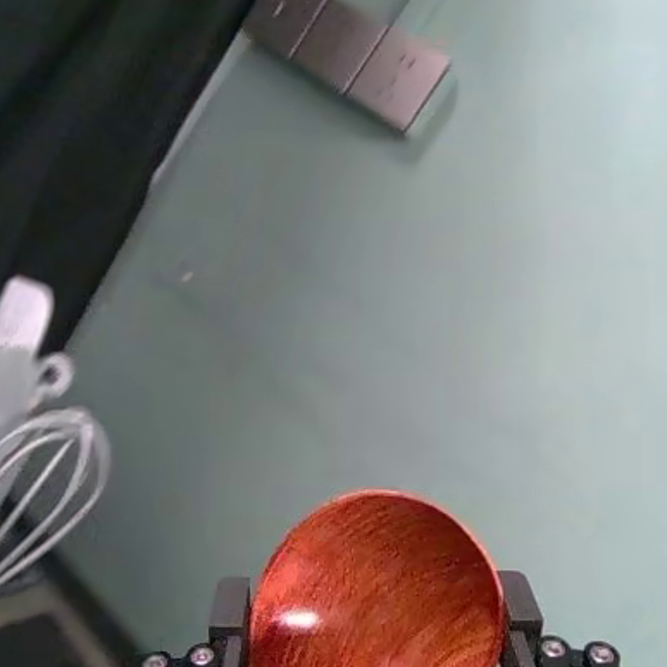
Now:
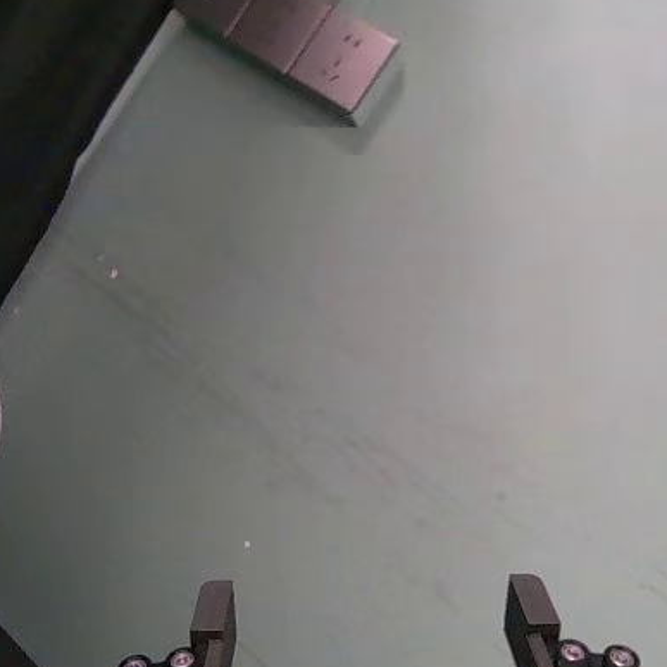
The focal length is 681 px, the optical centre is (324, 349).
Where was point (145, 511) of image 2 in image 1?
[217, 492]
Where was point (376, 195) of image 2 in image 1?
[429, 206]
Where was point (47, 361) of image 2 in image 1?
[131, 355]
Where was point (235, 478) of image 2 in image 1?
[297, 466]
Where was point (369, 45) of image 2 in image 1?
[422, 65]
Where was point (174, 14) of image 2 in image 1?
[242, 35]
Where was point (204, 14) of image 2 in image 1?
[269, 36]
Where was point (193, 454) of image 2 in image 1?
[260, 443]
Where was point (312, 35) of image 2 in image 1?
[370, 55]
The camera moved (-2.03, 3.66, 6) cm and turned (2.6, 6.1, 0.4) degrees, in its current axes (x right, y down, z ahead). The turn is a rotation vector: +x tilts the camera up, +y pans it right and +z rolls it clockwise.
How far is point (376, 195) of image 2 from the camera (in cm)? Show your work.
Same point in image 1: (429, 206)
Lens distortion: small
Corrected for the turn = (429, 206) rotated by (-2.6, -6.1, -0.4) degrees = (354, 239)
Parallax in y = 239 - 195 = 44 px
Pixels from centre = 239 - 349 = -110 px
Depth = (focal length × move down - pixels from centre × move ahead) / parallax = (681 × 3.66 - (-110) × 6) / 44 = (2492.46 - (-660)) / 44 = 3152.46 / 44 = 71.6 cm
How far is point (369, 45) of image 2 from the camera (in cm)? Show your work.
Same point in image 1: (422, 65)
Lens distortion: small
Corrected for the turn = (422, 65) rotated by (-2.6, -6.1, -0.4) degrees = (346, 103)
Parallax in y = 103 - 45 = 58 px
Pixels from centre = 103 - 349 = -246 px
Depth = (focal length × move down - pixels from centre × move ahead) / parallax = (681 × 3.66 - (-246) × 6) / 58 = (2492.46 - (-1476)) / 58 = 3968.46 / 58 = 68.4 cm
